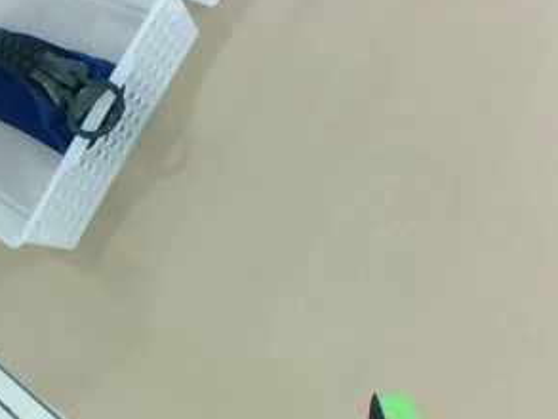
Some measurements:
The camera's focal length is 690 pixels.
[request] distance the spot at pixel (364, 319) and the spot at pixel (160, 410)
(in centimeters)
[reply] They're about 14.9 centimeters apart.
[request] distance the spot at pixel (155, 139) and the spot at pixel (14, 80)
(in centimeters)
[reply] They're about 11.5 centimeters apart.
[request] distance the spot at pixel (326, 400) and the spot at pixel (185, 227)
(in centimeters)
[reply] They're about 15.3 centimeters apart.
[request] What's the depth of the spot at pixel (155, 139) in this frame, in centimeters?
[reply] I'd estimate 50.1 centimeters.
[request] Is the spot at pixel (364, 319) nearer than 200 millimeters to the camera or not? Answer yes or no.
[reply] no
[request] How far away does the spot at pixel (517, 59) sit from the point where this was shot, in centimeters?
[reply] Estimated at 44.2 centimeters.
